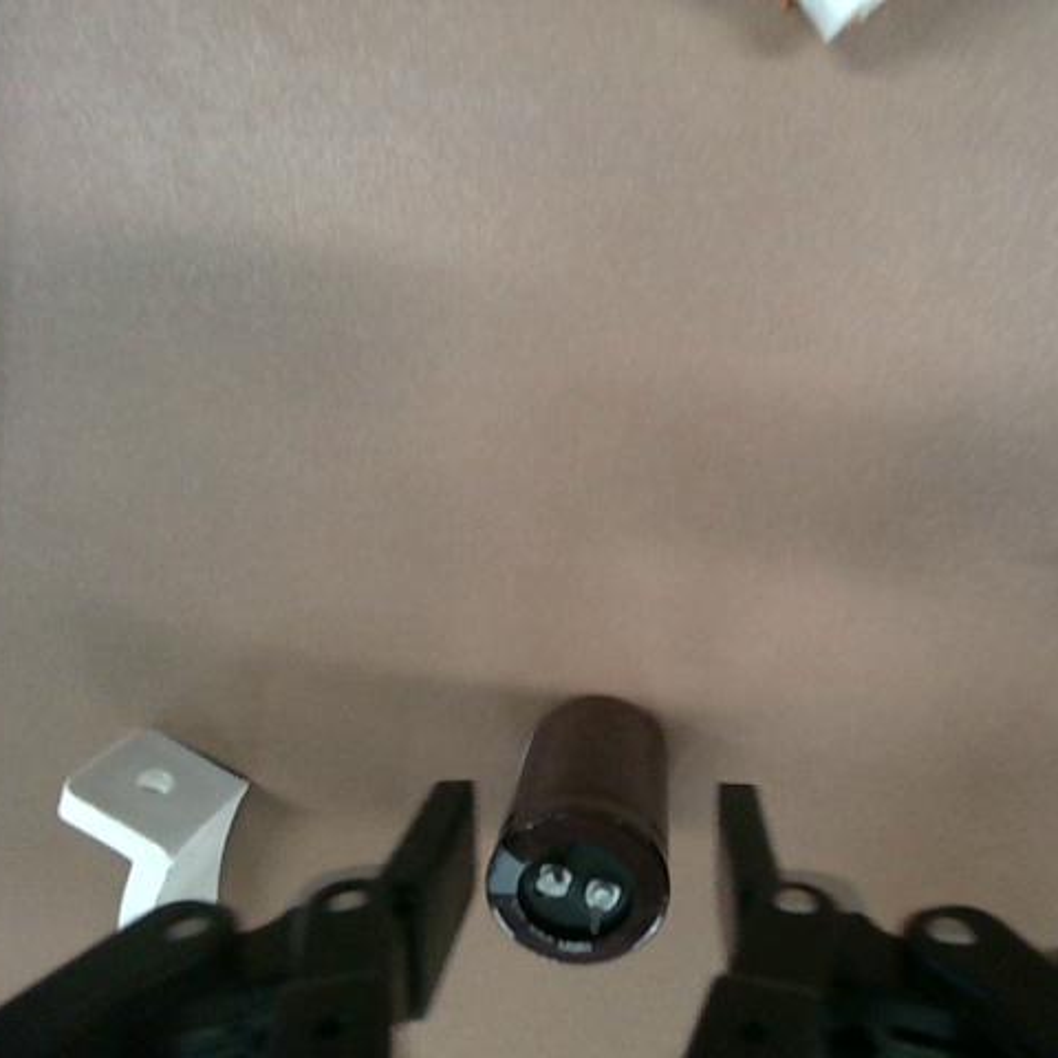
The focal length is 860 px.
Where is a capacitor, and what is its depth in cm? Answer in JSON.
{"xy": [580, 829], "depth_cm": 13.3}
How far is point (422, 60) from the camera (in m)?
0.14
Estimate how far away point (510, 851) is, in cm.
13.4
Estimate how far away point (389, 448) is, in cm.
15.9
